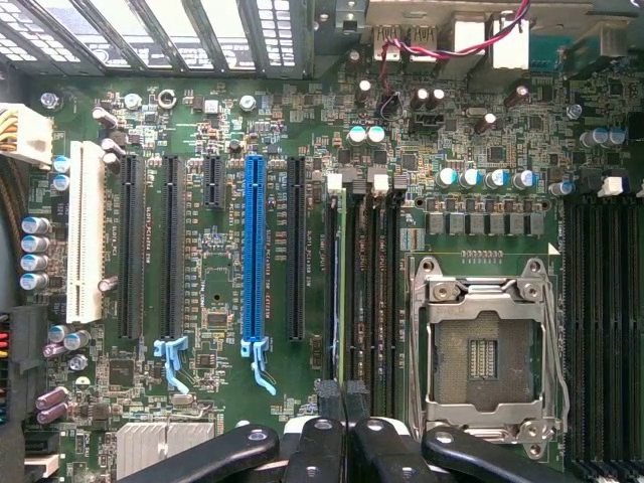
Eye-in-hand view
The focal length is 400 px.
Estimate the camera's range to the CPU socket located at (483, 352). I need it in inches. 8.0
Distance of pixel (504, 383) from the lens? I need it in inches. 8.0
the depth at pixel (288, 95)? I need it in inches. 8.1
